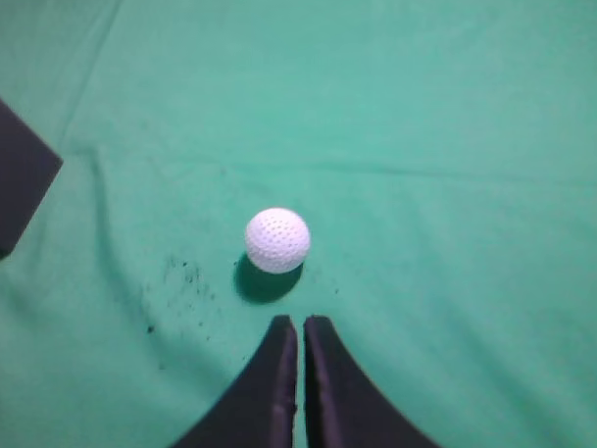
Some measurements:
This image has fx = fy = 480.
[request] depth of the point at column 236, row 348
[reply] Approximately 28.1 centimetres
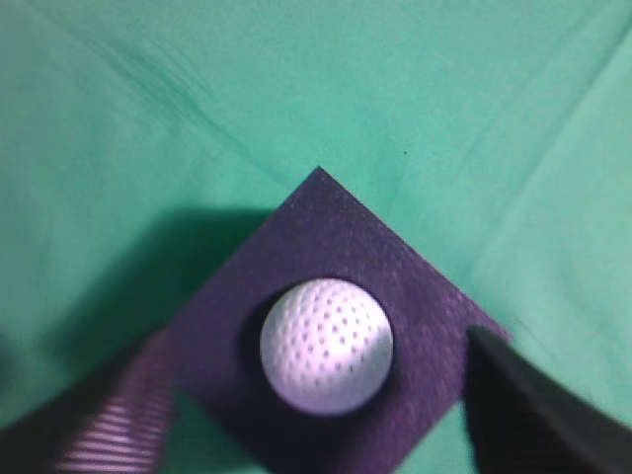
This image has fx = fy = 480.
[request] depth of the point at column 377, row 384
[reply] Approximately 14.1 centimetres
